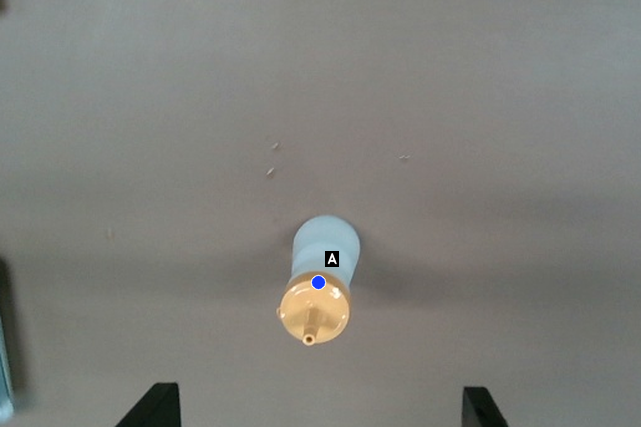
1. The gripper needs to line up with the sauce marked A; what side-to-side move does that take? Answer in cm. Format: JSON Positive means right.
{"right_cm": -1.6}
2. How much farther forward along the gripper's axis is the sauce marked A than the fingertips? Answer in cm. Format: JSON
{"result_cm": 20.8}
